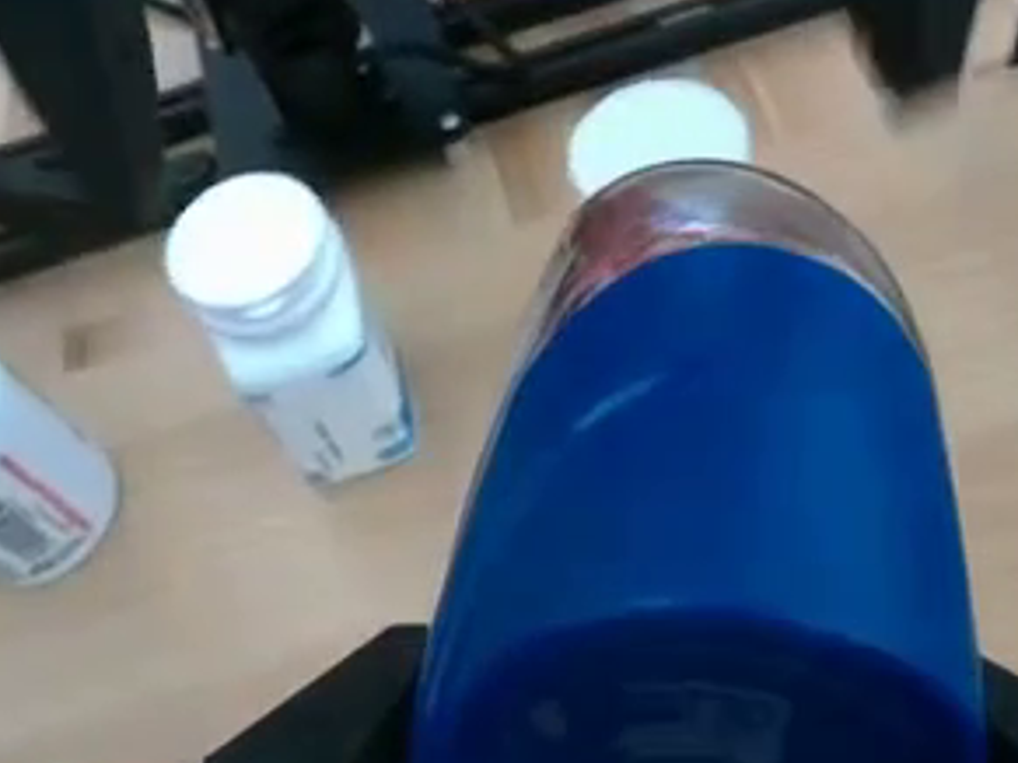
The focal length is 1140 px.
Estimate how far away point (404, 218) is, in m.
0.556
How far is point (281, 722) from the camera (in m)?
0.082
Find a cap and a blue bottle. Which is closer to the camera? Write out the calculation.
Cap: at (662, 120), depth ~ 28.6 cm
Blue bottle: at (701, 722), depth ~ 7.3 cm
Depths: 7.3 < 28.6
Closer to the camera: blue bottle
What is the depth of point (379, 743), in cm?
8.1
